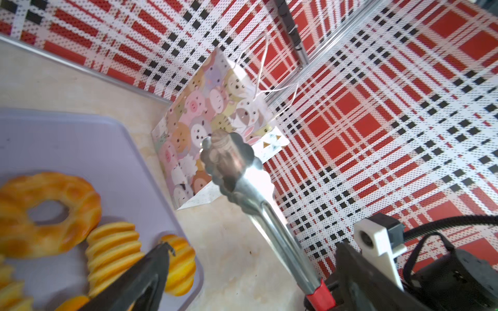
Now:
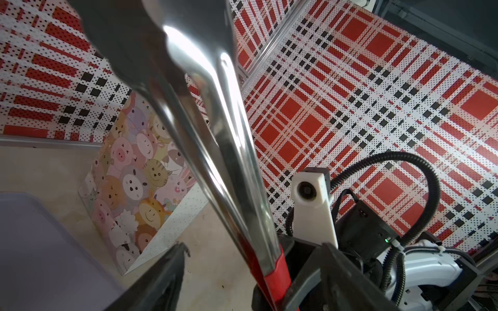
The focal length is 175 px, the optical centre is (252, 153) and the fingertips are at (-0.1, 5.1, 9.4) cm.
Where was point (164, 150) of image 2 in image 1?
[233, 107]
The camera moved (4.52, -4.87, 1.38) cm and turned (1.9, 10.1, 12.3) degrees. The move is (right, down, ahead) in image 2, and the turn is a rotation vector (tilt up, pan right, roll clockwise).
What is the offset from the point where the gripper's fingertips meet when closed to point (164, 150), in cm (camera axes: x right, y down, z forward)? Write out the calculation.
Same point in image 1: (233, 107)
Lens distortion: small, but non-square pixels can throw off triangulation
Estimated depth: about 30.3 cm
Right of the camera: about -15.4 cm
Down from the camera: about -0.6 cm
From the fingertips = (right, down, depth) - fingertips = (-15.4, -0.6, 30.3) - (-0.1, 5.1, 9.4) = (-15.3, -5.7, 20.9) cm
If I closed now, would that point be between the fingertips? no
